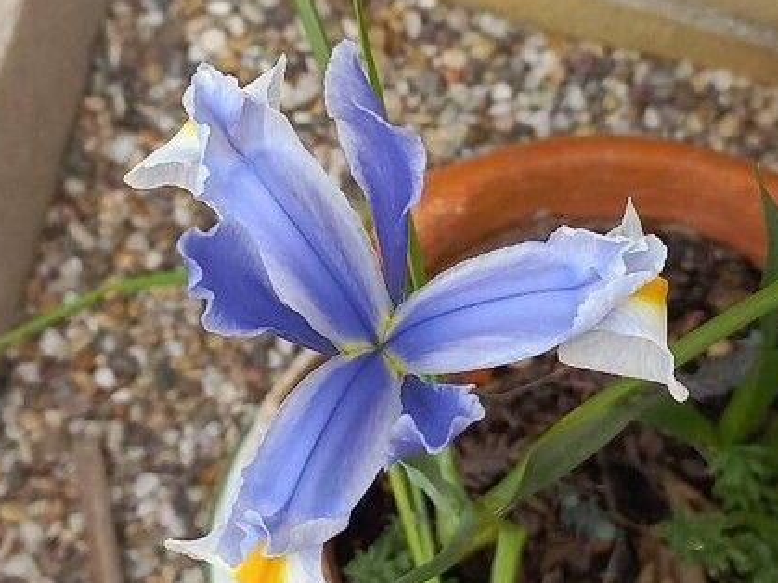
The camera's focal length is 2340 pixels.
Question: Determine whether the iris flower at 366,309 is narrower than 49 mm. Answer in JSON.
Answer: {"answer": false}

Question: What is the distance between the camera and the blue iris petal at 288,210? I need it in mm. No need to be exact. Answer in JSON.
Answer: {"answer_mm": 426}

